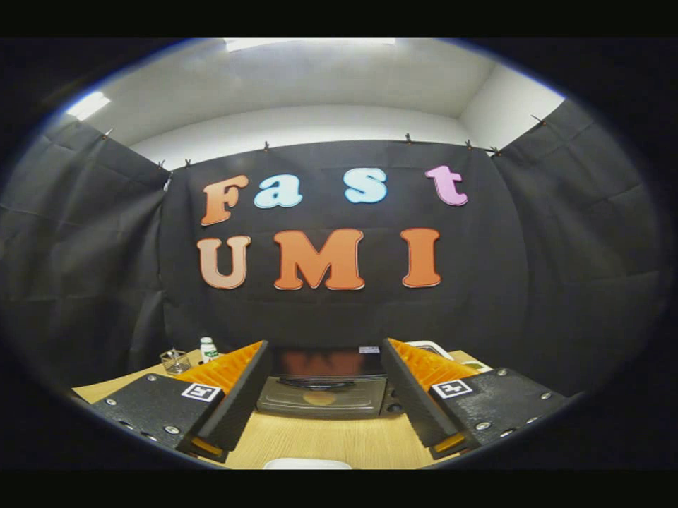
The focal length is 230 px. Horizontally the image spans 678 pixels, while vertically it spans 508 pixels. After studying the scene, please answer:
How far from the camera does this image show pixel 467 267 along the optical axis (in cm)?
88.5

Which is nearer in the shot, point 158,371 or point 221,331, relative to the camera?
point 158,371

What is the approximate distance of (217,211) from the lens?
1012 millimetres

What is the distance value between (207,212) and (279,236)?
17.34 inches

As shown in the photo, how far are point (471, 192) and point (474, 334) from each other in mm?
743

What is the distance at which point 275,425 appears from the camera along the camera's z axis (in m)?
0.334

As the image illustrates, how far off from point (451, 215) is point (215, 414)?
1062 millimetres

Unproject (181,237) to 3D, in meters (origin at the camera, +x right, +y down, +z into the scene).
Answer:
(-0.805, -0.108, 0.985)

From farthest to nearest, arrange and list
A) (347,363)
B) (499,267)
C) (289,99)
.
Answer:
(289,99) > (499,267) > (347,363)

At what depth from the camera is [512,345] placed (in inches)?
31.28

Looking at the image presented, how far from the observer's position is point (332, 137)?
1529 mm

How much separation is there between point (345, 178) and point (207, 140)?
1482 mm

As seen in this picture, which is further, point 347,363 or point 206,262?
point 206,262

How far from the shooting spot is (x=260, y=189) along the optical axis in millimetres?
1005

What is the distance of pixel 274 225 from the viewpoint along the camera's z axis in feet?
3.185

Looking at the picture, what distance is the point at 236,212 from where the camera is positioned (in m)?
1.000

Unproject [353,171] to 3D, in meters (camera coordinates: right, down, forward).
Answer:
(0.070, -0.433, 0.989)

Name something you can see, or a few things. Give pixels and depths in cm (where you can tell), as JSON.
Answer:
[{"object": "wooden table", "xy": [320, 441]}, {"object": "green cap", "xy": [208, 348], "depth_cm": 54.4}, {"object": "small clear glass container", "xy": [175, 361]}]
